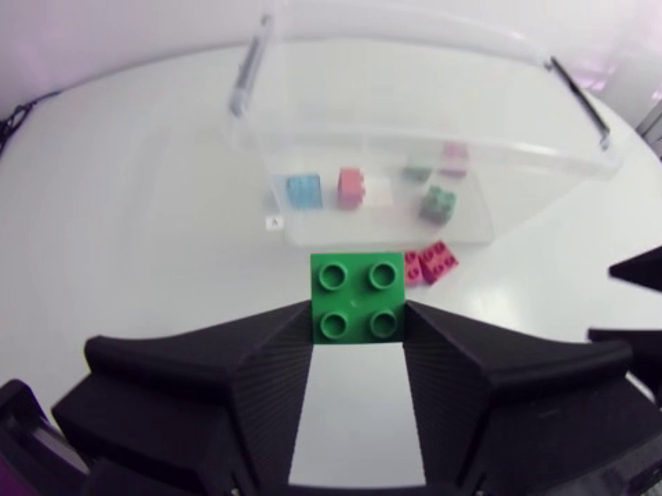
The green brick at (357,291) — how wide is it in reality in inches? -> About 1.2 inches.
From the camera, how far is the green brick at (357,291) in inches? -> It's roughly 4.0 inches from the lens.
